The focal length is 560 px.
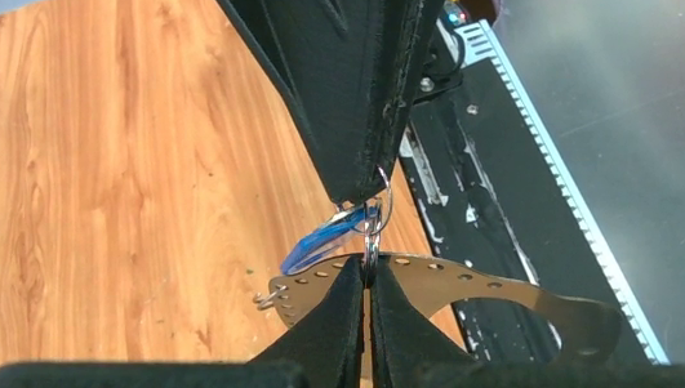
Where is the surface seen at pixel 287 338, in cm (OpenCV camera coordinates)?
(-0.9, 2.4, 9.3)

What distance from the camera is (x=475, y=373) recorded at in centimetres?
3.4

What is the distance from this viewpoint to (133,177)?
1.860 feet

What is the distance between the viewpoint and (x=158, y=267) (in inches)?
20.20

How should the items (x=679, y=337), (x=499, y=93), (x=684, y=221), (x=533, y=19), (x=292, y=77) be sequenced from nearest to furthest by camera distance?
(x=292, y=77) < (x=679, y=337) < (x=684, y=221) < (x=499, y=93) < (x=533, y=19)

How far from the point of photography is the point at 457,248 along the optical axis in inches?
18.07

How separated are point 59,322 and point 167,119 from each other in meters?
0.223

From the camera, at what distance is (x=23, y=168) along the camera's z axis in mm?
604

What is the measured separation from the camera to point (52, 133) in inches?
24.39

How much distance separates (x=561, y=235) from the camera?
1.450 feet

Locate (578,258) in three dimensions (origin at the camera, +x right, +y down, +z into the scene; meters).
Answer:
(0.186, 0.051, 0.430)

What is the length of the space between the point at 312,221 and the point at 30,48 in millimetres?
451

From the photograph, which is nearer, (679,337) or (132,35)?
(679,337)

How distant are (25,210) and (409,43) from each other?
0.572 m

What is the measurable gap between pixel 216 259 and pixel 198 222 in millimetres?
44

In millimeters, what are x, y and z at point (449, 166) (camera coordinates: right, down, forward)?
(96, -24, 495)

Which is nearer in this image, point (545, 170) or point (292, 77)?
point (292, 77)

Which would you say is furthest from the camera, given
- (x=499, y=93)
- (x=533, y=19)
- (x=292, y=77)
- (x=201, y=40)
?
(x=201, y=40)

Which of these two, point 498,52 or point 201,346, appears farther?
point 498,52

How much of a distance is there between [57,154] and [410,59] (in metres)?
0.581

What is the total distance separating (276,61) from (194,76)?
51.4 cm

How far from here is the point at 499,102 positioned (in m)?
0.512

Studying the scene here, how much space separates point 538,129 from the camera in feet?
1.612
